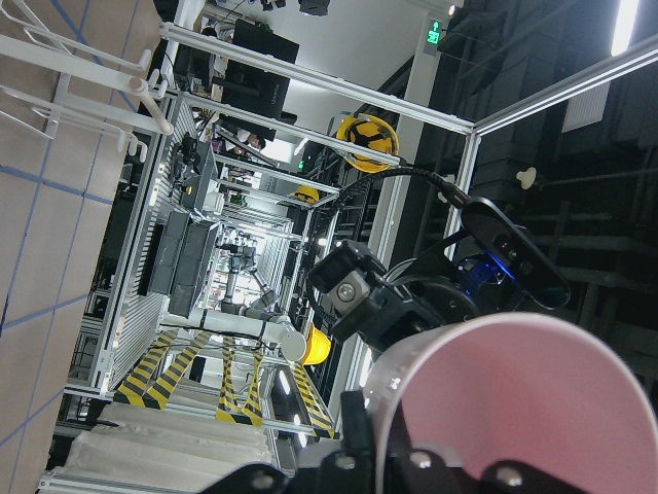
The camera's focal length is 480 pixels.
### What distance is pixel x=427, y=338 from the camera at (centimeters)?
about 15.3 cm

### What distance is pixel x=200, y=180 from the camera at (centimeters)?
about 217.6 cm

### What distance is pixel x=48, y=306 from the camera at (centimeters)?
about 94.0 cm

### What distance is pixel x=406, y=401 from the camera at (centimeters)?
about 19.7 cm

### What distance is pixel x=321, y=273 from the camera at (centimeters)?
about 23.9 cm

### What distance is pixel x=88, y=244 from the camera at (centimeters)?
about 110.1 cm

